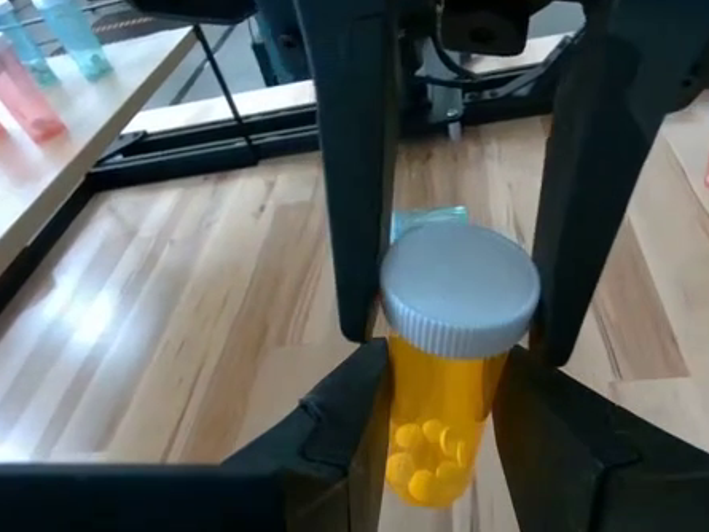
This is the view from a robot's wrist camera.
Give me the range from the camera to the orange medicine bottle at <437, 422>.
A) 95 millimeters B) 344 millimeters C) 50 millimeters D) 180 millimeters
A

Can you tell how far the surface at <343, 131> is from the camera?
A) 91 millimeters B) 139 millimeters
A

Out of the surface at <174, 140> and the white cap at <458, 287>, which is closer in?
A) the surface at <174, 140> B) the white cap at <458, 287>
B

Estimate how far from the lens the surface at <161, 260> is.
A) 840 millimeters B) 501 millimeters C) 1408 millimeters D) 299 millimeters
B

